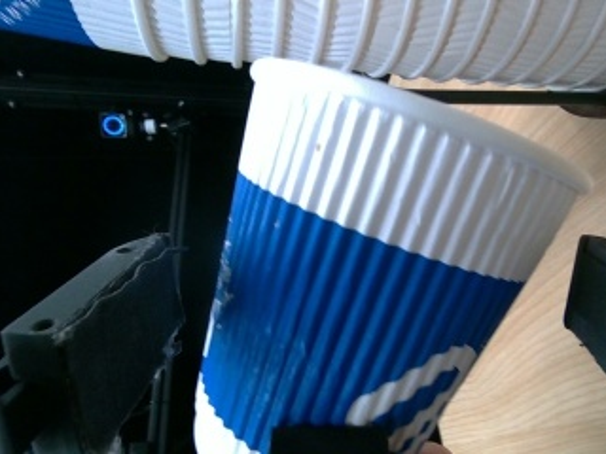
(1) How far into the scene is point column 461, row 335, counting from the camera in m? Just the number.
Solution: 0.067
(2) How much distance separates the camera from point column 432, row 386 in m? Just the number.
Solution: 0.069
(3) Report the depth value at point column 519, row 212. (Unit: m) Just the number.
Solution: 0.059
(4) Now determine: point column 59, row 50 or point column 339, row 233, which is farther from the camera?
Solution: point column 59, row 50
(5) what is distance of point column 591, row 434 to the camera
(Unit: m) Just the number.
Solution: 0.215
